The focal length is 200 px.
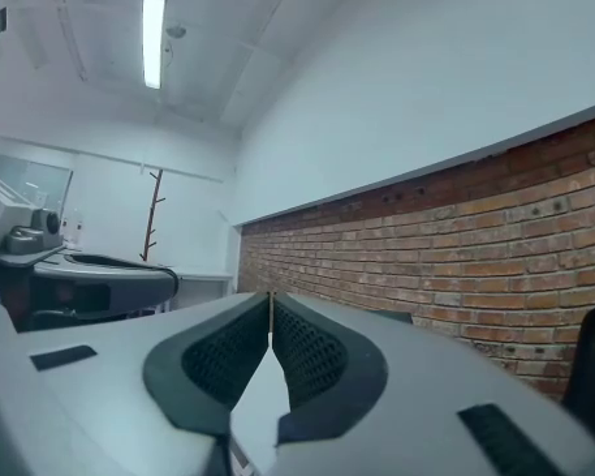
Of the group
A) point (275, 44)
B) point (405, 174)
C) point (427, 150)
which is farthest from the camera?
point (275, 44)

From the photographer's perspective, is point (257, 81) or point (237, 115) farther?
point (237, 115)

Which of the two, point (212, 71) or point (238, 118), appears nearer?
point (212, 71)

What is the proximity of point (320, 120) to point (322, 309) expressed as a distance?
1.436m

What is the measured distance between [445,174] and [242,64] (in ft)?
7.647

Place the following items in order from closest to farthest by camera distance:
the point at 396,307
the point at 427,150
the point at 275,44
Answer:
the point at 427,150 < the point at 396,307 < the point at 275,44

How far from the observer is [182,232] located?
2.584 meters

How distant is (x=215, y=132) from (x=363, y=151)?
9.176ft

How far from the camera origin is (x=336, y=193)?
1.118 metres

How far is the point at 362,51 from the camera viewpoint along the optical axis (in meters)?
0.893

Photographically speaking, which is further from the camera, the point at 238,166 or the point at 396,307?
the point at 238,166

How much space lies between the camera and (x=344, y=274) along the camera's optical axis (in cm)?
121.8

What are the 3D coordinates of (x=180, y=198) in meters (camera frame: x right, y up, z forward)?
(-1.707, 0.528, 2.547)

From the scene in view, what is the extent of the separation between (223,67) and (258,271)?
2.590 metres

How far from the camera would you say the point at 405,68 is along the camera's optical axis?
69.8 centimetres

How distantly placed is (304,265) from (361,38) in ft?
5.503

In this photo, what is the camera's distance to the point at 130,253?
219.1 cm

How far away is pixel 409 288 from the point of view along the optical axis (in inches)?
34.55

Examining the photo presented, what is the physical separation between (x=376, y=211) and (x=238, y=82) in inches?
90.19

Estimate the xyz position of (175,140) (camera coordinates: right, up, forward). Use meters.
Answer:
(-1.860, 1.443, 2.422)

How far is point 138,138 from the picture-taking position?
6.921 feet

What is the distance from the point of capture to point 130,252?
2.190 metres

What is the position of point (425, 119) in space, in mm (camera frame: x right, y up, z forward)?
(552, 467, 672)
